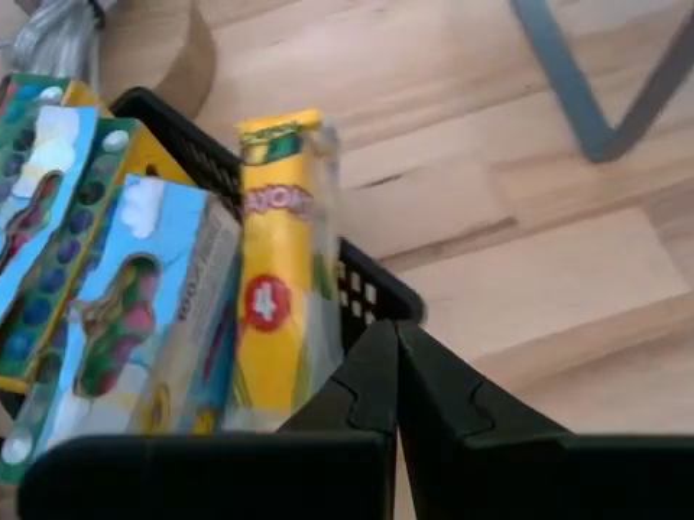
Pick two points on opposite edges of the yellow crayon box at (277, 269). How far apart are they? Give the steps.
Real size ≈ 2.9 cm
Edges: (241, 268), (337, 273)
Apparent size = sqrt((337 - 241)^2 + (273 - 268)^2) = 96 px
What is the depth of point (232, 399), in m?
0.118
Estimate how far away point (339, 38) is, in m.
0.261
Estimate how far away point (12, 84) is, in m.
0.138
